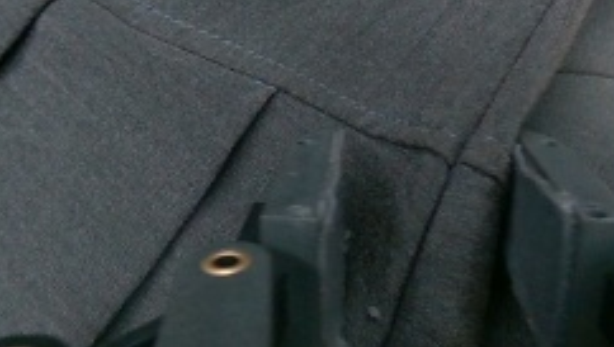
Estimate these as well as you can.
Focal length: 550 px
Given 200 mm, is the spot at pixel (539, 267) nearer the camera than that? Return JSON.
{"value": true}
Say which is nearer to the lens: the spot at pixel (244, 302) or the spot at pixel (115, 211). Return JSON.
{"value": "spot at pixel (244, 302)"}
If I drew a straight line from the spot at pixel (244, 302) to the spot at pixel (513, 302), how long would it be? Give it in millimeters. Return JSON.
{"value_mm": 52}
